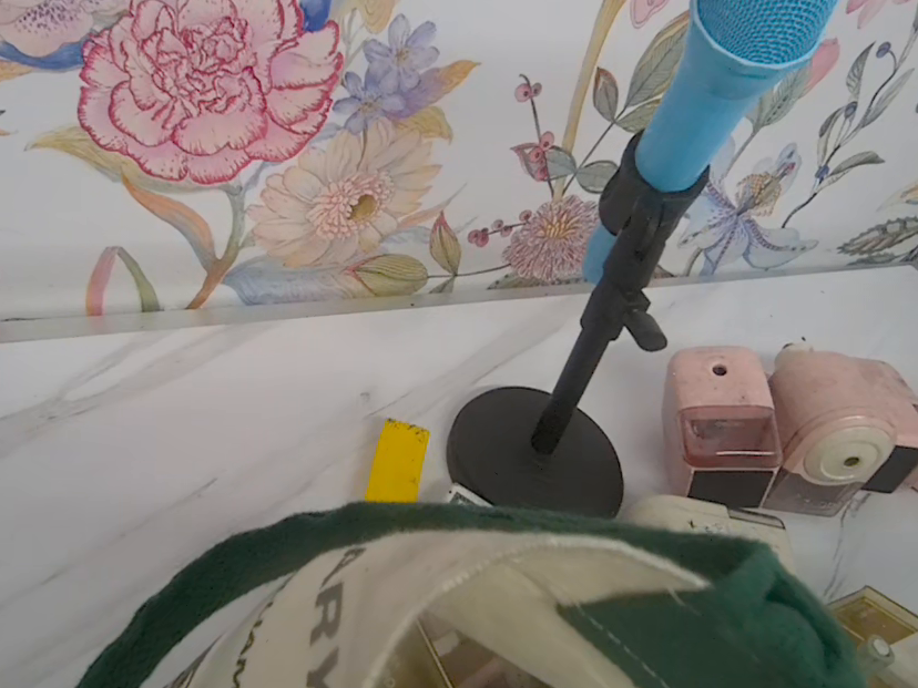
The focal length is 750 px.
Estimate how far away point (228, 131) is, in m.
0.467
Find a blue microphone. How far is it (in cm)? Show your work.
Location: (764, 1)
Edge pixels: (689, 18), (772, 84)
Size in pixels = √((772 − 689)² + (84 − 18)²) = 106 px
True size ≈ 3.9 cm
Distance from the camera = focal length × true size / size in pixels = 750 × 3.9 / 106 = 27.6 cm
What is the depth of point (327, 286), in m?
0.573
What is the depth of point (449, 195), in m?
0.550
